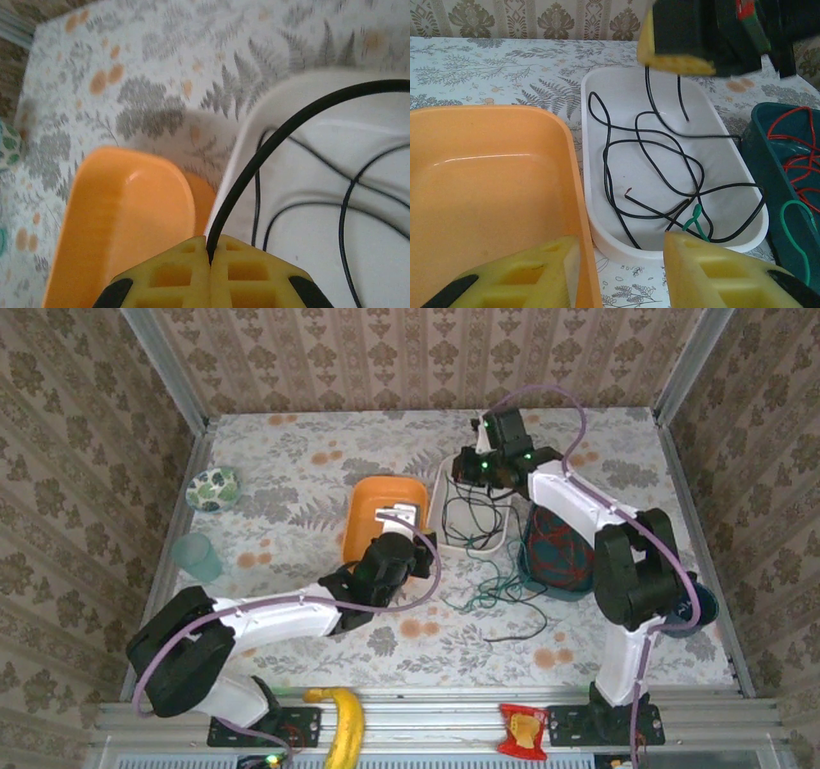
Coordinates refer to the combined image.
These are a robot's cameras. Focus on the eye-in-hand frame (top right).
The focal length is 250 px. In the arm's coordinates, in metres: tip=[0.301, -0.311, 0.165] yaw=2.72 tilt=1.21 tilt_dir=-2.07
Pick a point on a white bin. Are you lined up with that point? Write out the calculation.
White bin: pixel (622, 83)
Spot straight below the gripper: (594, 298)
Gap right in the picture ~ 0.023 m
Gap up in the picture ~ 0.264 m
Picture right, in the arm's axes = (cos(yaw), sin(yaw)) = (cos(2.72), sin(2.72)) = (-0.912, 0.409)
Picture up, in the arm's axes = (-sin(yaw), cos(yaw)) = (-0.409, -0.912)
Move = gap right * picture right + gap up * picture up = 0.023 * (-0.912, 0.409) + 0.264 * (-0.409, -0.912) = (-0.129, -0.231) m
Target = tip + move = (0.301, -0.311) + (-0.129, -0.231) = (0.172, -0.542) m
Distance to move = sqrt((-0.129)**2 + (-0.231)**2) = 0.265 m
Lined up (within 0.02 m)? 0.265 >= 0.02, so no
